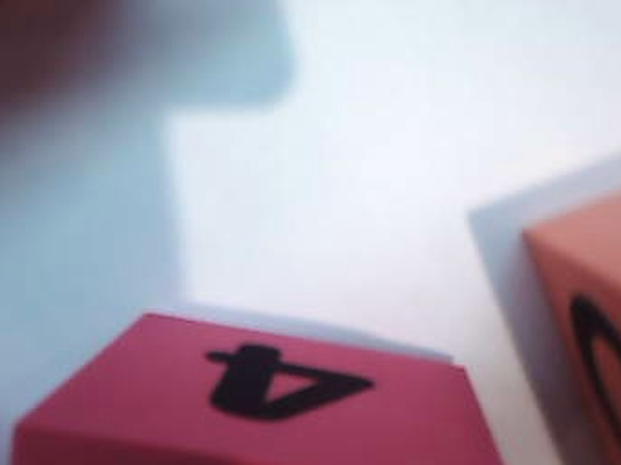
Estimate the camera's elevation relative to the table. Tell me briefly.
It's 123 millimetres up.
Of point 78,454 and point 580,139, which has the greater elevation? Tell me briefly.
Point 78,454 is higher.
